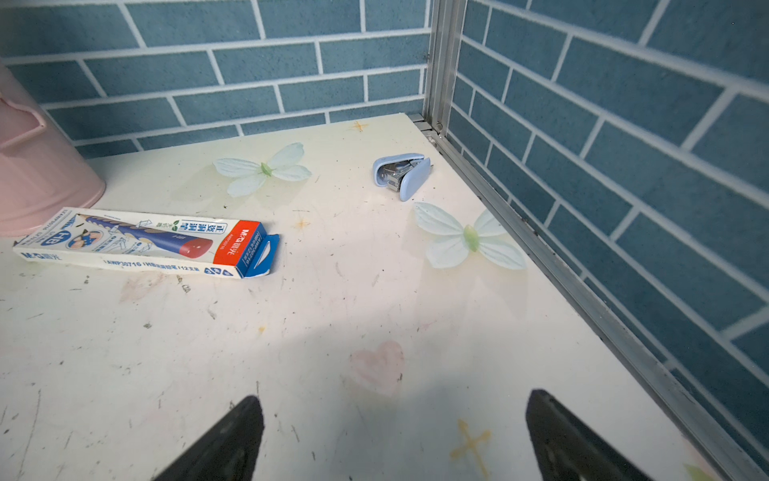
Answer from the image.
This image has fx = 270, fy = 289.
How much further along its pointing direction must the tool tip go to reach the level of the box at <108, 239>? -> The fingertips would draw level with the box at <108, 239> after a forward move of 14.4 cm.
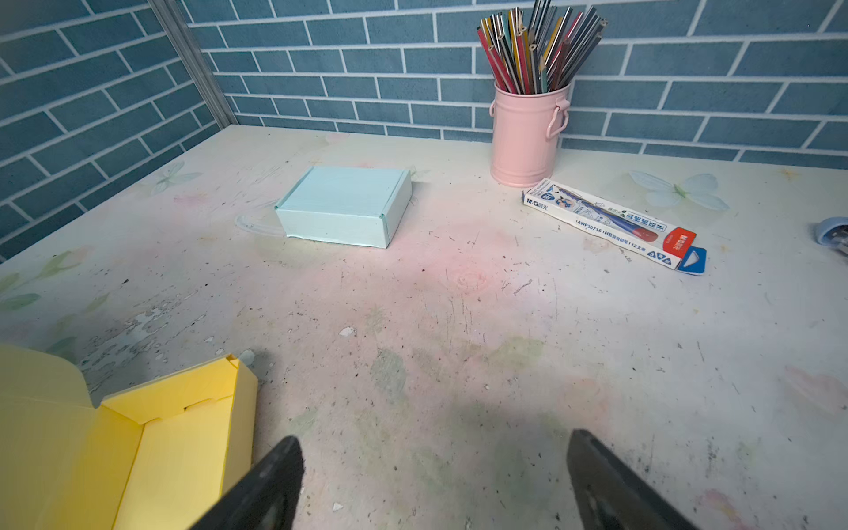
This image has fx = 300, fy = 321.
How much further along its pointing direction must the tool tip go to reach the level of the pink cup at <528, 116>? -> The fingertips would draw level with the pink cup at <528, 116> after a forward move of 35.0 cm.
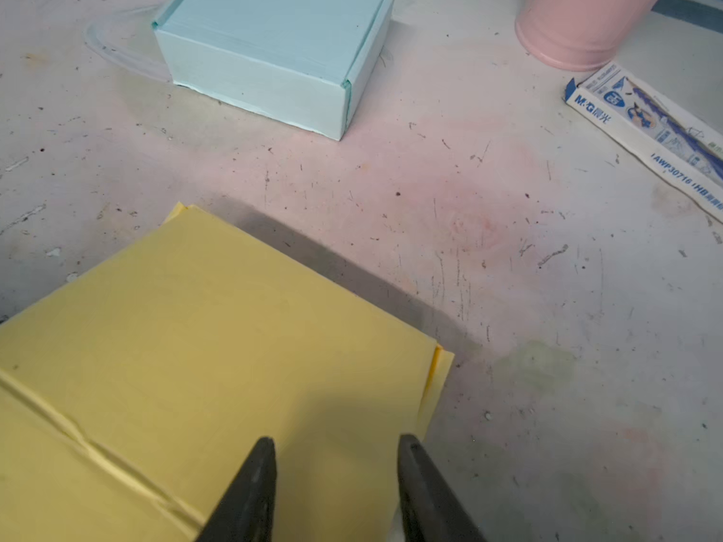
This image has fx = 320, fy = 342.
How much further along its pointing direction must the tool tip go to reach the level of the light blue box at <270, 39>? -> The fingertips would draw level with the light blue box at <270, 39> after a forward move of 21.6 cm.
